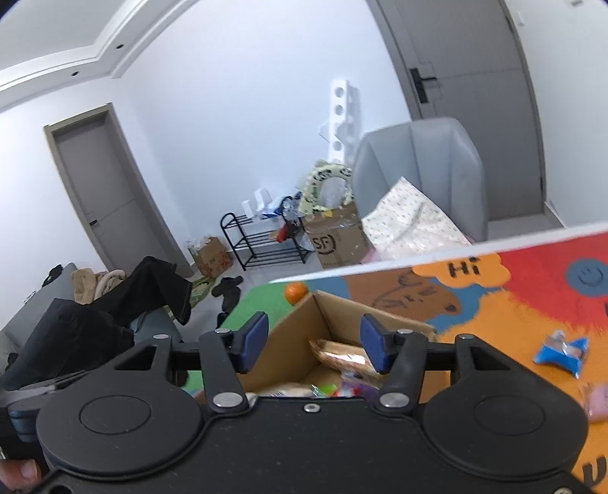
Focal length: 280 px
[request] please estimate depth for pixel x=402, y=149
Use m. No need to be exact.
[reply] 0.94 m from the camera.
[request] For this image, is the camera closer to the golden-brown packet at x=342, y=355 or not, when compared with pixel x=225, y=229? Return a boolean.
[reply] true
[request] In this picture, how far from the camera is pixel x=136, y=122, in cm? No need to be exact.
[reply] Pixel x=136, y=122 sits about 223 cm away.
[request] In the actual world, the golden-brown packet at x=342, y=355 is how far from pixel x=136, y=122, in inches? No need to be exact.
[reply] The distance is about 117 in.
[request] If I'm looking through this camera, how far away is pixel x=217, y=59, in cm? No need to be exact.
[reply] About 172 cm.
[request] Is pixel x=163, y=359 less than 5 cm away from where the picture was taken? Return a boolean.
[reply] false
